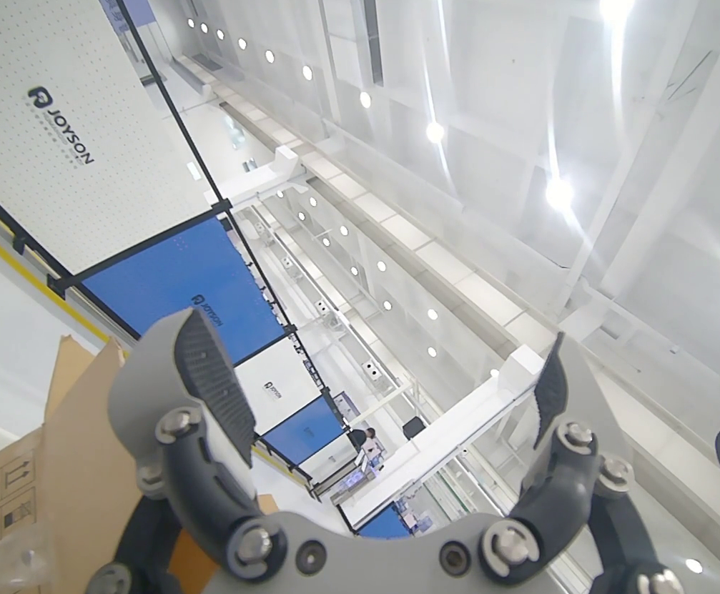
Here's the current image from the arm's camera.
(1) Depth estimate for the point at (279, 360), please. Use metres. Digits only.
Solution: 3.68
(2) Please tell me the depth of the point at (657, 280) as seen from the camera. Use metres. Digits only.
Solution: 3.98
(3) What's the length of the vector from the point at (265, 354) to the point at (279, 360)? Use metres. Digits only.
Solution: 0.21
(4) How far back from the lens is the point at (265, 354)? Use metres. Digits only.
Solution: 3.52
(5) Estimate the camera's range to the point at (661, 374). Use metres. Digits only.
Solution: 4.49
